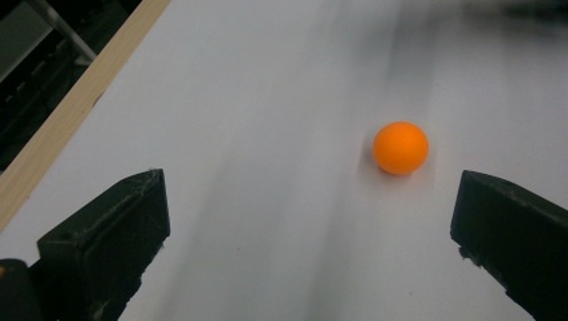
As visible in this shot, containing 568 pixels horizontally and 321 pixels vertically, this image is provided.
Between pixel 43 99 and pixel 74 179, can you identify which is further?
pixel 43 99

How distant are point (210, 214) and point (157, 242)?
0.581 ft

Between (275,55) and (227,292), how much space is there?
0.829ft

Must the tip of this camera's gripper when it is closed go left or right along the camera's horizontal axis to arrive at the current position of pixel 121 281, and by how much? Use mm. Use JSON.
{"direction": "left", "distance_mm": 45}

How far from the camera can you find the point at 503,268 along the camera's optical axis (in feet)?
0.238

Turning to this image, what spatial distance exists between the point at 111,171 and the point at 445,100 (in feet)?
1.083

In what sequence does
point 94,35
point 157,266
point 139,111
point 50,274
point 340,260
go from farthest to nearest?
1. point 94,35
2. point 139,111
3. point 157,266
4. point 340,260
5. point 50,274

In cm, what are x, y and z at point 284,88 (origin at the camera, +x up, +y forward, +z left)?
(7.6, 30.6, -0.1)

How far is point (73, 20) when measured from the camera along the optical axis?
1.817 m

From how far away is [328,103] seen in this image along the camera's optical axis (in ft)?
0.933

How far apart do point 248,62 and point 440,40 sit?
20.6 cm

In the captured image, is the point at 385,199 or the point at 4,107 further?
the point at 4,107

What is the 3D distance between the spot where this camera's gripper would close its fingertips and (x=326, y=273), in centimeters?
12.1

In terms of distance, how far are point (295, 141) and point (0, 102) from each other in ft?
6.676

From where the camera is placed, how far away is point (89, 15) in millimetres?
1902

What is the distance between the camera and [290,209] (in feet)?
0.781

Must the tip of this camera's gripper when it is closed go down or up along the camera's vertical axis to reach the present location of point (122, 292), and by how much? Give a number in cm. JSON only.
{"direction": "down", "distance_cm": 2.1}

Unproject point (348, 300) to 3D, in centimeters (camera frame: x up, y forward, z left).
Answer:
(-9.5, 19.6, -4.4)

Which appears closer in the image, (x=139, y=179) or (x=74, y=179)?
(x=139, y=179)

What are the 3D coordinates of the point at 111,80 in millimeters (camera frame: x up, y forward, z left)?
(113, 408, 243)

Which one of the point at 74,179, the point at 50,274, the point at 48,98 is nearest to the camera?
the point at 50,274

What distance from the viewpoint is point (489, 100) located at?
9.87 inches

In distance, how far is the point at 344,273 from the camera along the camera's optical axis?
0.205 meters

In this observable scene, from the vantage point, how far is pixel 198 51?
0.369 meters

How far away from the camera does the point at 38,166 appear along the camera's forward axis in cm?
34.9

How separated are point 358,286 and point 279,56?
0.253 meters

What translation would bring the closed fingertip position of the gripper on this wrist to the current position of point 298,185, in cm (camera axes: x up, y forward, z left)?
(-1.3, 13.4, -0.2)
